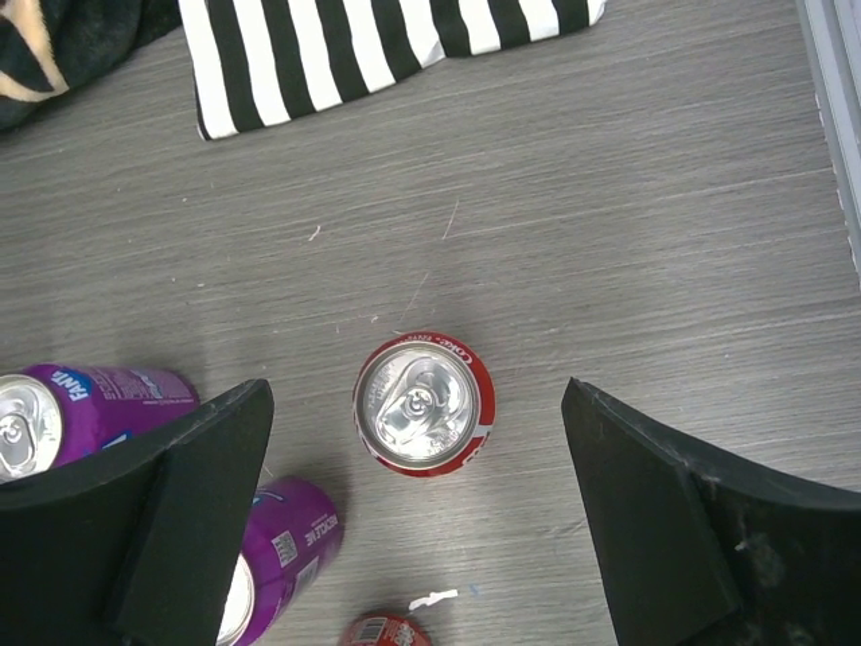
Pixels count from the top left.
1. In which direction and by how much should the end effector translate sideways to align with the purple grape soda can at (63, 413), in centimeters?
left: 16.8 centimeters
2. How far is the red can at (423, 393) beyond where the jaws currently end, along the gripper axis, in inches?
1.6 inches
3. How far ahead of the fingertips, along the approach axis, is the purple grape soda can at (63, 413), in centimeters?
4.6 centimeters
